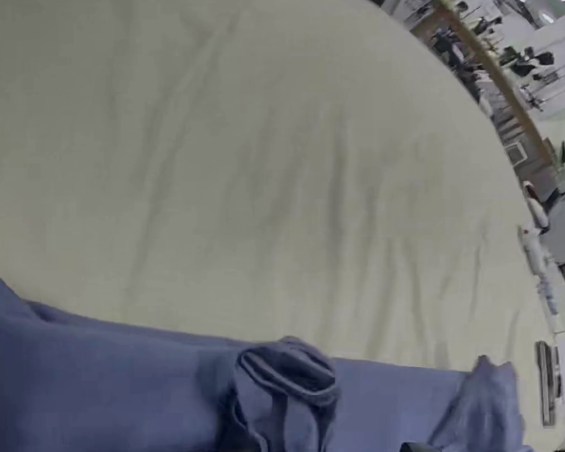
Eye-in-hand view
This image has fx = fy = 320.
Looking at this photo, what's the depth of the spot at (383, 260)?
250 millimeters from the camera.
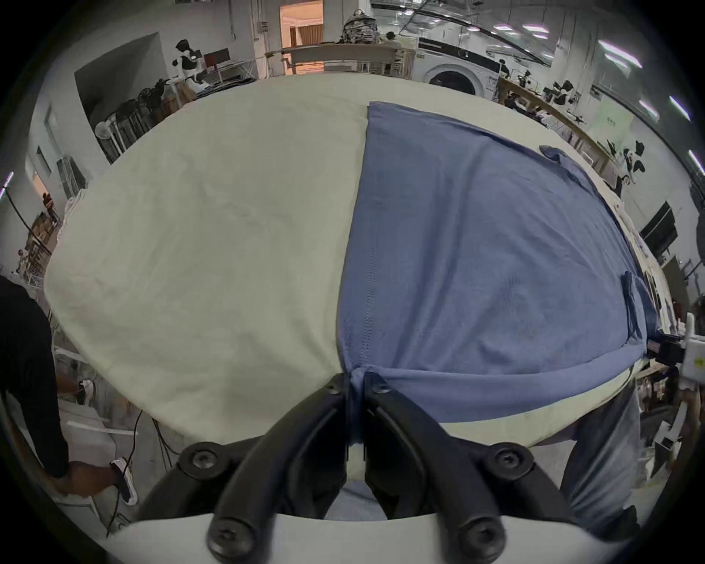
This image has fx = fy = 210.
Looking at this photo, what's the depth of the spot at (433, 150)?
238 millimeters from the camera.
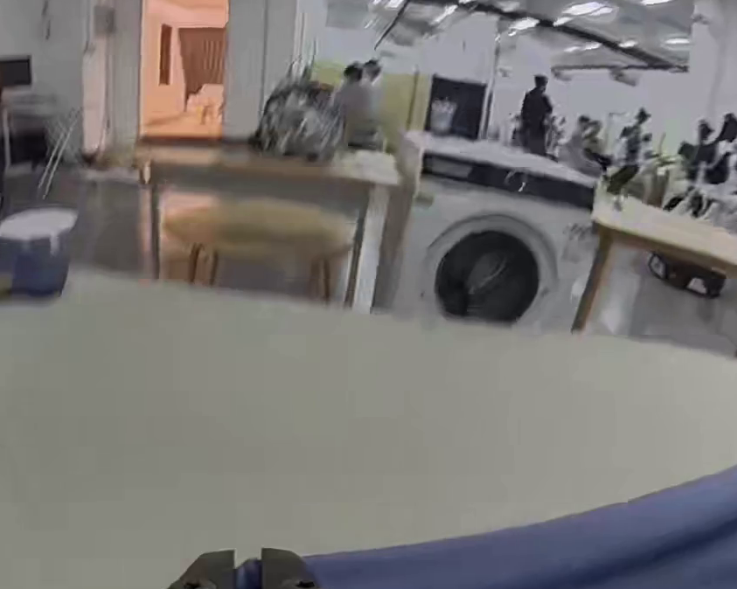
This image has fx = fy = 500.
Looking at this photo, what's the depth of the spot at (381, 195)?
1559 millimeters from the camera.
